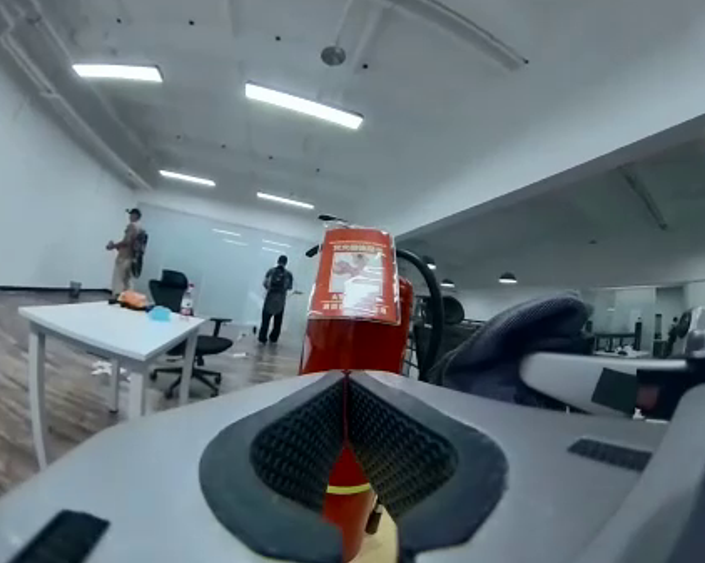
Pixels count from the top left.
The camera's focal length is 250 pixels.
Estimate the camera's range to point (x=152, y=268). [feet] About 16.2 ft
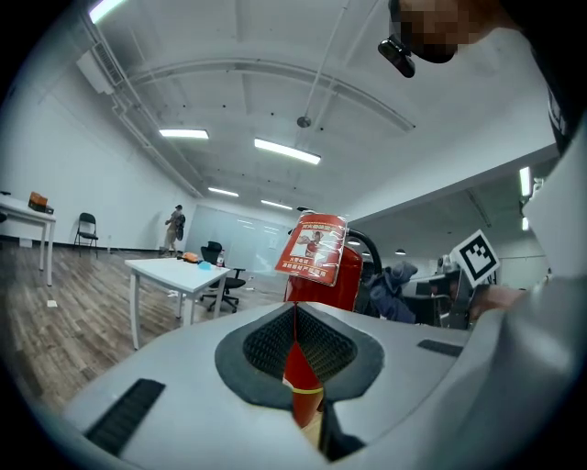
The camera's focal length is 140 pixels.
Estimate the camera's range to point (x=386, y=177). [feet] About 7.3 ft
